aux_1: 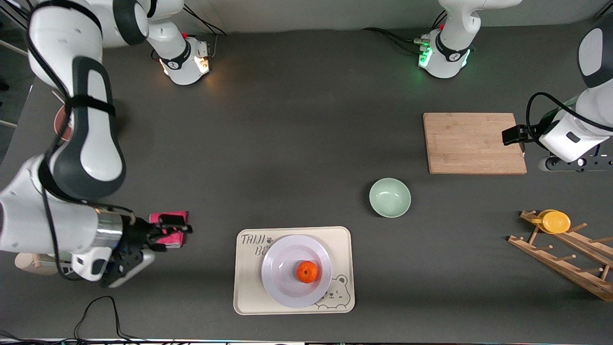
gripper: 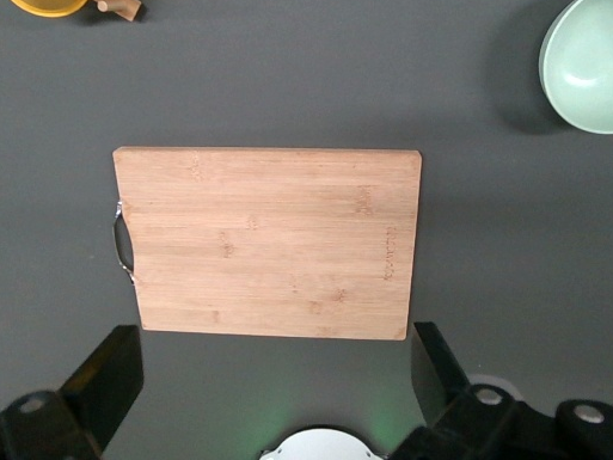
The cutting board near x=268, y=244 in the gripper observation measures 0.326 meters across.
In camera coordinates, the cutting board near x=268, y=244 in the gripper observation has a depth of 0.526 meters.
